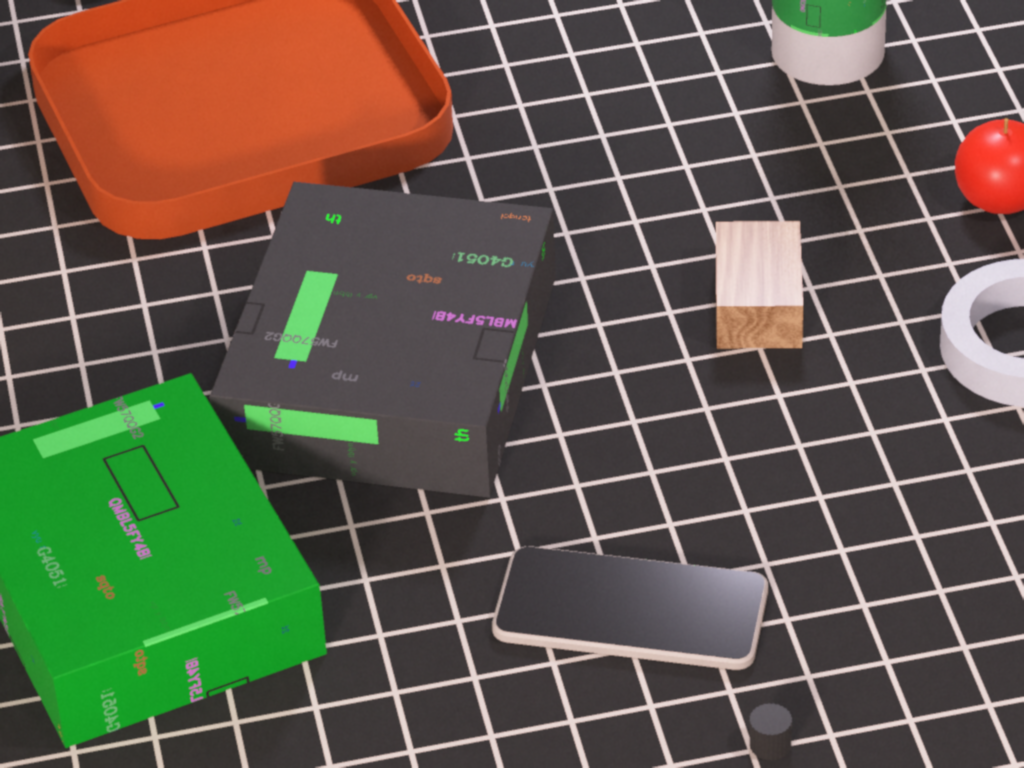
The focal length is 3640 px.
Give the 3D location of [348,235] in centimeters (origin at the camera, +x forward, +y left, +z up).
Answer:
(224.7, 10.1, 9.2)

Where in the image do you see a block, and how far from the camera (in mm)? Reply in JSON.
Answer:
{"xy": [759, 285], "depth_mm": 2234}

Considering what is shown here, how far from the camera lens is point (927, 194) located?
7.696ft

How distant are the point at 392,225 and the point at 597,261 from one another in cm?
14.1

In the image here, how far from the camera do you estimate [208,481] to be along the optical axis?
6.862 feet

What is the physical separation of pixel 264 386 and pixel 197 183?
271 mm

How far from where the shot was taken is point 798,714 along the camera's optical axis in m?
2.020

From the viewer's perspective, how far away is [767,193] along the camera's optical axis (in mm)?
2352

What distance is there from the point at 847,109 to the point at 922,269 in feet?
0.550

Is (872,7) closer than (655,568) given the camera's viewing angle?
No

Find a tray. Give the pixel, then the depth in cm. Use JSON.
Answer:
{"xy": [234, 104], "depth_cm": 243.7}

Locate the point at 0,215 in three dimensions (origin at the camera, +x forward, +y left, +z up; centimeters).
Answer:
(236.5, 33.2, 10.9)

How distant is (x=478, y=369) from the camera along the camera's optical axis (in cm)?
215.2

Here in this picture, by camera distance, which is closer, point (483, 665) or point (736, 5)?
point (483, 665)

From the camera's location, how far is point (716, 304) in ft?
7.406

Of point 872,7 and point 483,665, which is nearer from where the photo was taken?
point 483,665

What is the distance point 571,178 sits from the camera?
2.371 meters

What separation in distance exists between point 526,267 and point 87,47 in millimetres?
434

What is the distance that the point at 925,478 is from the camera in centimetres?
215.3
